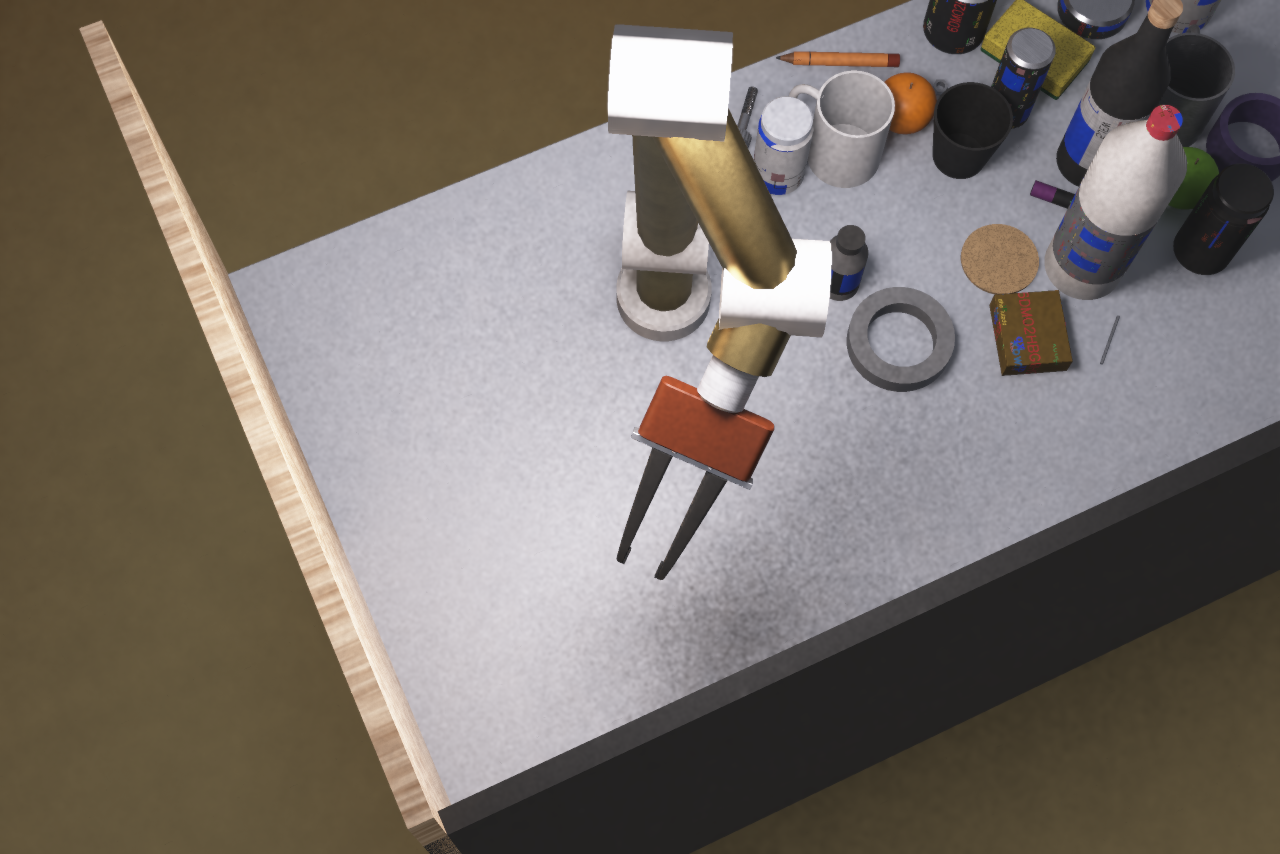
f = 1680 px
What depth would a depth sensor at the camera report for the coaster located at (999, 259)? Answer in m.
Answer: 1.88 meters
nearer the camera? the can located at (1024, 70) or the point at (676, 427)
Answer: The point at (676, 427)
Tell me which of the battery located at (1051, 194) and the point at (687, 769) sits nearer to the lens.
Answer: The point at (687, 769)
From this vantage point, how far off is the cup located at (969, 127)? Answer in m.
Answer: 1.93 meters
